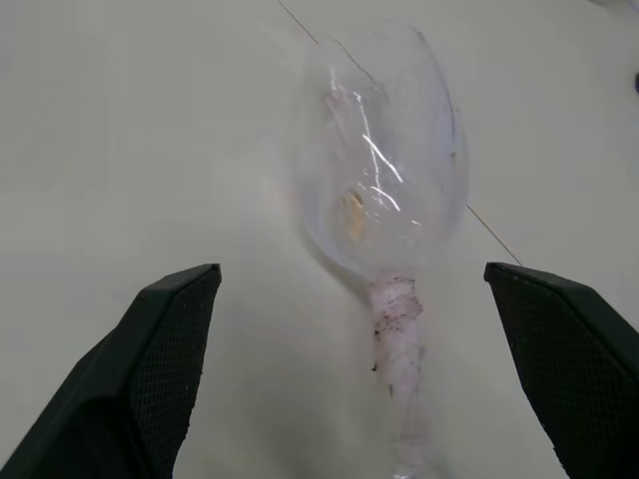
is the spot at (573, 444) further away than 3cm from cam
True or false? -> true
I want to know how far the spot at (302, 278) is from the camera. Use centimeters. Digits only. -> 17.8
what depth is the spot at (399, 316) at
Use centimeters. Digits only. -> 15.3
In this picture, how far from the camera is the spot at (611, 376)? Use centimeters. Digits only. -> 6.0
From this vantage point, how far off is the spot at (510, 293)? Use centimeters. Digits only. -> 9.0
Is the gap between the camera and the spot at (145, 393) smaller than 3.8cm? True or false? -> false
